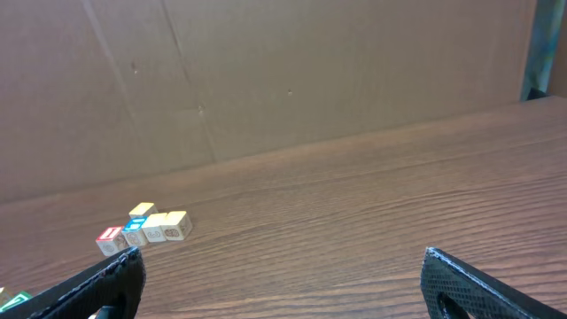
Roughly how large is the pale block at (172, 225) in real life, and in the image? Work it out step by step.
True size ≈ 4.2 cm
Edges: (161, 225), (191, 225)
Size in pixels = 191 - 161 = 30 px
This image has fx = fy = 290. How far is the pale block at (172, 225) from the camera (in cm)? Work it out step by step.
Distance = focal length × true size / size in pixels = 290 × 4.2 / 30 = 40.6 cm
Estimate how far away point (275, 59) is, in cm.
55.7
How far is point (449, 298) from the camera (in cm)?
8.0
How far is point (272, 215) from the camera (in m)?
0.429
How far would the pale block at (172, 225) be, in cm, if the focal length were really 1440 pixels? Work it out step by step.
Distance = focal length × true size / size in pixels = 1440 × 4.2 / 30 = 201.6 cm
